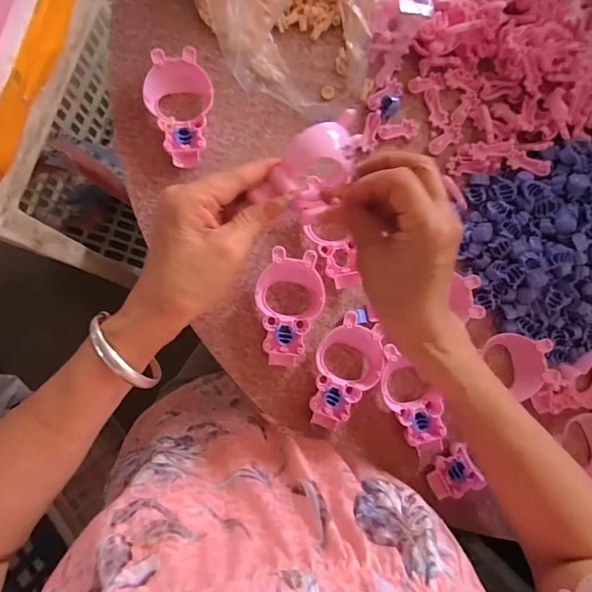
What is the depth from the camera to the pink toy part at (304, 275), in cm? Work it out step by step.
Edges: (283, 247), (269, 364)
True span across the view: about 10.7 cm
Span in pixels = sqrt((283 - 269)^2 + (364 - 247)^2) = 118 px
Focal length: about 410 px
Distance = focal length * true span / span in pixels = 410 * 10.7 / 118 = 37.2 cm
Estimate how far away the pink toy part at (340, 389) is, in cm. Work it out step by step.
Edges: (381, 335), (310, 421)
True span across the view: about 10.2 cm
Span in pixels = sqrt((381 - 310)^2 + (421 - 335)^2) = 112 px
Distance = focal length * true span / span in pixels = 410 * 10.2 / 112 = 37.3 cm
